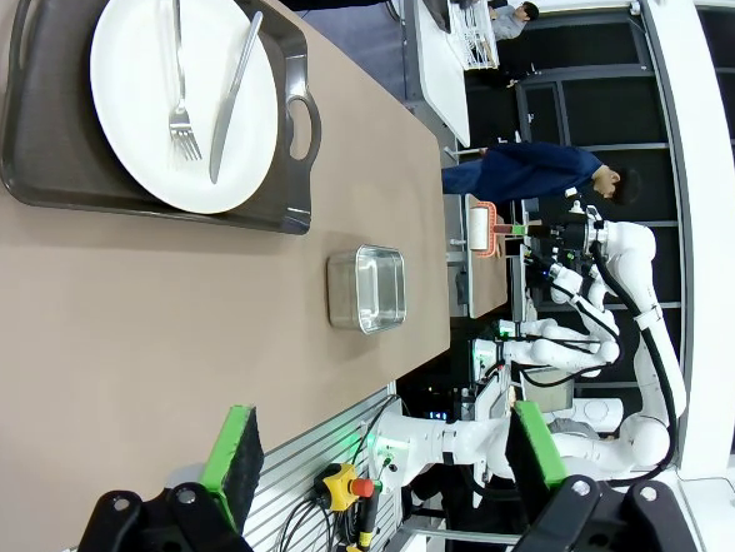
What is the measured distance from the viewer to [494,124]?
15.023ft

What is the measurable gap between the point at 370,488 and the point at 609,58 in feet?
15.723

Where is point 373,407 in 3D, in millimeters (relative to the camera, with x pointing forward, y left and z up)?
(1106, -13, -328)

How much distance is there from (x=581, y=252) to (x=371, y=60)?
235.6 cm

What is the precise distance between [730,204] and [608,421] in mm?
2473

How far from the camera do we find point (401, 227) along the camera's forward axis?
94.4 centimetres

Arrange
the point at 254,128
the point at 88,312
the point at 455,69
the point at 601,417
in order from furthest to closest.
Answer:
the point at 601,417
the point at 455,69
the point at 254,128
the point at 88,312

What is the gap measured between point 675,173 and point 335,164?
4.213 m

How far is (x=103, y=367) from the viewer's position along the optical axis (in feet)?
1.043

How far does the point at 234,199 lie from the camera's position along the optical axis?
44.6 cm

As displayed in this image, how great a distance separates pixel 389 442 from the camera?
1070 mm

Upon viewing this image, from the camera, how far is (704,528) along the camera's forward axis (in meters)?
2.495

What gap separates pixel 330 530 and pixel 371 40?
2.942 metres

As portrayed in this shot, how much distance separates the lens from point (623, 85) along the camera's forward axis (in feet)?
12.661

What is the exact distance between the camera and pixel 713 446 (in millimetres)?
3271

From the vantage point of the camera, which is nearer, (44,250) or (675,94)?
(44,250)

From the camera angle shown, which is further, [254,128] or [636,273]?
[636,273]

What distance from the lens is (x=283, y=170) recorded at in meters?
0.547

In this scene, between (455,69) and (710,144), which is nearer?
(455,69)

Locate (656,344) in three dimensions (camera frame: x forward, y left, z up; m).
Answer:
(0.826, -0.617, -0.143)

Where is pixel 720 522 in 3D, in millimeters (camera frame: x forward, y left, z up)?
(2468, -2861, -1982)

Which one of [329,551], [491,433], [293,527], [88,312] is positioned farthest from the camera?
[491,433]

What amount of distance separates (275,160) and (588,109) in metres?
4.521
